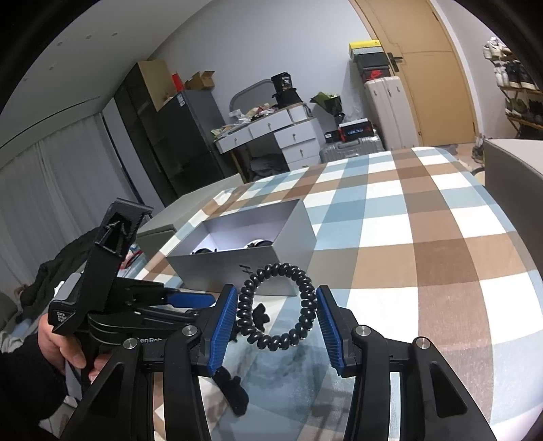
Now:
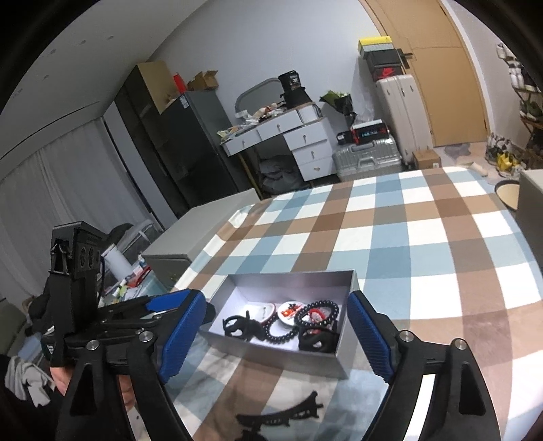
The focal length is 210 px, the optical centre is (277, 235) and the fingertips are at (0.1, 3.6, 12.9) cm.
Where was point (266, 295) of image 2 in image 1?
[234, 236]
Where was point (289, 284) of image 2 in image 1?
[252, 222]
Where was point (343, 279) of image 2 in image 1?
[293, 210]
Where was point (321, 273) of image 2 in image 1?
[275, 207]
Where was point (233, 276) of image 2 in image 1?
[207, 223]
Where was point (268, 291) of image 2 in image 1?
[236, 232]
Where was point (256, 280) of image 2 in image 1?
[227, 223]
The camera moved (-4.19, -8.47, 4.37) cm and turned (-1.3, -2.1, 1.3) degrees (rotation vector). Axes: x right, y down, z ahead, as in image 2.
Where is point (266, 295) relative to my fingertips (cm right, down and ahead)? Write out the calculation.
In image 1: (234, 236)
Lens distortion: small
Without the rotation = (234, 236) rotated by (1.3, 2.1, -1.3) degrees = (242, 232)
Disparity in y = 232 − 295 = -63 px
Pixels from centre = 232 − 235 = -3 px
Depth = (focal length × move down − pixels from centre × move ahead) ÷ disparity = (210 × (-8.47) − (-3) × 4.37) ÷ (-63) = (-1778.7 − (-13.11)) ÷ (-63) = -1765.59 ÷ (-63) = 28.0 cm
Right of the camera ≈ -1.5 cm
Down from the camera ≈ 8.3 cm
Offset = (right, down, depth) − fingertips = (-1.5, 8.3, 28.0) − (0.1, 3.6, 12.9) = (-1.6, 4.7, 15.1) cm
Would closing now pinch that exact spot? no
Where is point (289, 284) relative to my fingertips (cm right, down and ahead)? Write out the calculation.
In image 1: (252, 222)
Lens distortion: small
Without the rotation = (252, 222) rotated by (1.3, 2.1, -1.3) degrees = (259, 218)
Disparity in y = 218 − 284 = -66 px
Pixels from centre = 218 − 235 = -17 px
Depth = (focal length × move down − pixels from centre × move ahead) ÷ disparity = (210 × (-8.47) − (-17) × 4.37) ÷ (-66) = (-1778.7 − (-74.29)) ÷ (-66) = -1704.41 ÷ (-66) = 25.8 cm
Right of the camera = (x − centre x) × depth ÷ focal length = (289 − 277) × 25.8 ÷ 210 = 1.5 cm
Down from the camera = (y − centre y) × depth ÷ focal length = (284 − 235) × 25.8 ÷ 210 = 6.0 cm
Offset = (right, down, depth) − fingertips = (1.5, 6.0, 25.8) − (0.1, 3.6, 12.9) = (1.4, 2.4, 12.9) cm
Would closing now pinch that exact spot? no
